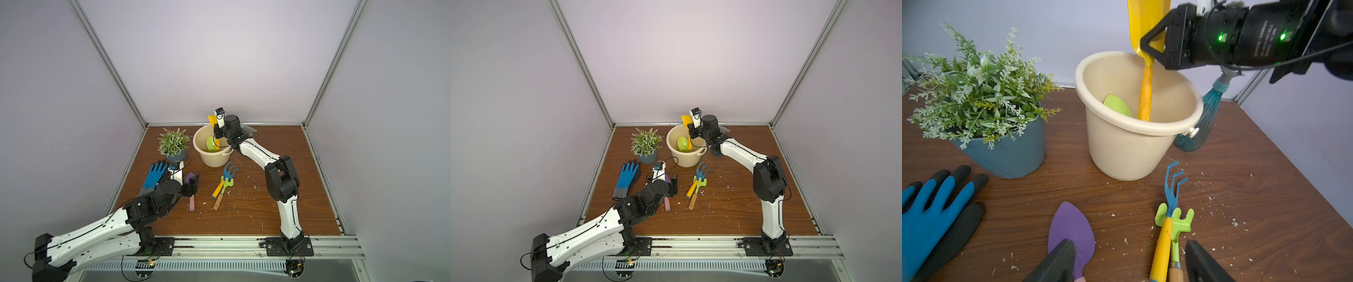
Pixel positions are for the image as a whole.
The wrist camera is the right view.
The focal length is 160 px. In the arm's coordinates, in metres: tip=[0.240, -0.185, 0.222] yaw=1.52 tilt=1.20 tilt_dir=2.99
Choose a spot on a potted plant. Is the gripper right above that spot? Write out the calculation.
Potted plant: at (975, 85)
Spot straight below the gripper: (1095, 276)
Error right in the image ≈ -0.174 m
Error up in the image ≈ 0.150 m
Image right, in the arm's axes = (cos(yaw), sin(yaw)) = (cos(1.52), sin(1.52)) = (0.051, 0.999)
Image up, in the arm's axes = (-sin(yaw), cos(yaw)) = (-0.999, 0.051)
Move = error right × image right + error up × image up = -0.174 × (0.051, 0.999) + 0.150 × (-0.999, 0.051) = (-0.159, -0.166) m
New position = tip + move = (0.240, -0.185) + (-0.159, -0.166) = (0.081, -0.351) m
Distance to move = √((-0.159)² + (-0.166)²) = 0.230 m
Lined up (within 0.02 m)? 0.230 ≥ 0.02, so no
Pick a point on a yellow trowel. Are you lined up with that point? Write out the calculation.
Yellow trowel: at (1146, 93)
Spot straight below the gripper: (1095, 276)
Error right in the image ≈ 0.048 m
Error up in the image ≈ 0.252 m
Image right, in the arm's axes = (cos(yaw), sin(yaw)) = (cos(1.52), sin(1.52)) = (0.051, 0.999)
Image up, in the arm's axes = (-sin(yaw), cos(yaw)) = (-0.999, 0.051)
Move = error right × image right + error up × image up = 0.048 × (0.051, 0.999) + 0.252 × (-0.999, 0.051) = (-0.249, 0.061) m
New position = tip + move = (0.240, -0.185) + (-0.249, 0.061) = (-0.009, -0.124) m
Distance to move = √((-0.249)² + 0.061²) = 0.256 m
Lined up (within 0.02 m)? 0.256 ≥ 0.02, so no
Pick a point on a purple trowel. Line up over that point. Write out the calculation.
Purple trowel: at (1070, 227)
Spot straight below the gripper: (1095, 276)
Error right in the image ≈ -0.051 m
Error up in the image ≈ 0.062 m
Image right, in the arm's axes = (cos(yaw), sin(yaw)) = (cos(1.52), sin(1.52)) = (0.051, 0.999)
Image up, in the arm's axes = (-sin(yaw), cos(yaw)) = (-0.999, 0.051)
Move = error right × image right + error up × image up = -0.051 × (0.051, 0.999) + 0.062 × (-0.999, 0.051) = (-0.065, -0.048) m
New position = tip + move = (0.240, -0.185) + (-0.065, -0.048) = (0.175, -0.233) m
Distance to move = √((-0.065)² + (-0.048)²) = 0.081 m
Lined up already (within 0.02 m)? 0.081 ≥ 0.02, so no
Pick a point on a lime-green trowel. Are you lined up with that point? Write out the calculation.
Lime-green trowel: at (1116, 103)
Spot straight below the gripper: (1095, 276)
Error right in the image ≈ 0.002 m
Error up in the image ≈ 0.282 m
Image right, in the arm's axes = (cos(yaw), sin(yaw)) = (cos(1.52), sin(1.52)) = (0.051, 0.999)
Image up, in the arm's axes = (-sin(yaw), cos(yaw)) = (-0.999, 0.051)
Move = error right × image right + error up × image up = 0.002 × (0.051, 0.999) + 0.282 × (-0.999, 0.051) = (-0.282, 0.016) m
New position = tip + move = (0.240, -0.185) + (-0.282, 0.016) = (-0.042, -0.169) m
Distance to move = √((-0.282)² + 0.016²) = 0.282 m
Lined up (within 0.02 m)? 0.282 ≥ 0.02, so no
